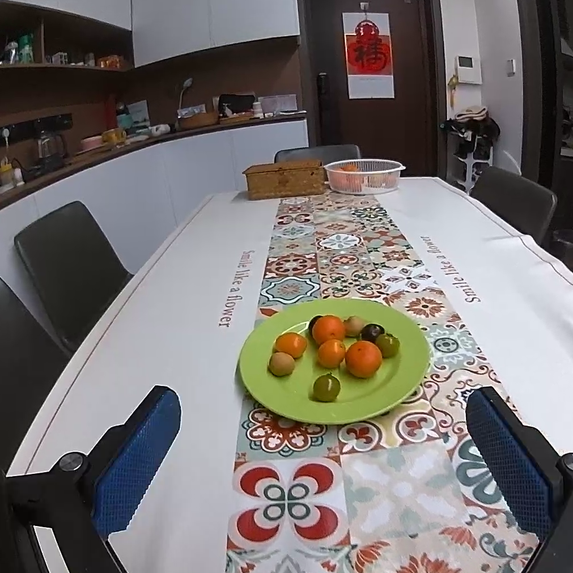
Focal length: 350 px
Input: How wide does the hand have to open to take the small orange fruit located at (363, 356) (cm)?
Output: 4.1 cm
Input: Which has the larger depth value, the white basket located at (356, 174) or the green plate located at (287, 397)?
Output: the white basket
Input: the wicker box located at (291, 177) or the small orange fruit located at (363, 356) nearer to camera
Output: the small orange fruit
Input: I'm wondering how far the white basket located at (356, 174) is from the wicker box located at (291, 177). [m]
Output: 0.213 m
